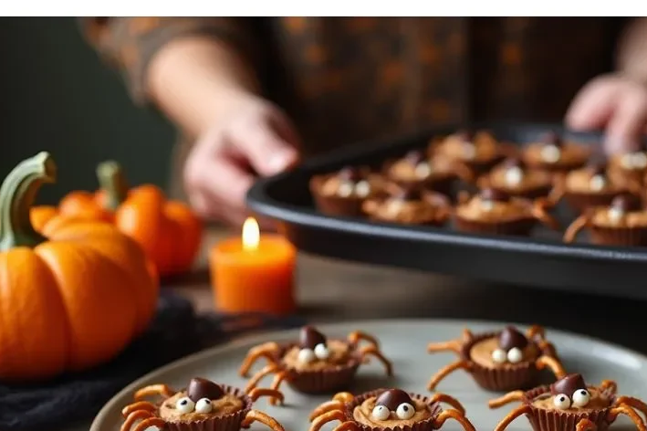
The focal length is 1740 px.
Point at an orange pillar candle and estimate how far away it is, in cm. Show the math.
Pixel: (253, 272)
Edge pixels: (216, 244), (294, 303)
Span in the image = sqrt((294 - 216)^2 + (303 - 244)^2) = 98 px
Physical span: about 5.5 cm
Depth = focal length * physical span / span in the image = 1740 * 5.5 / 98 = 97.7 cm
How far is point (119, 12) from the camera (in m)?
1.220
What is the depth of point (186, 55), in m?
1.208
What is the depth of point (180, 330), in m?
0.931
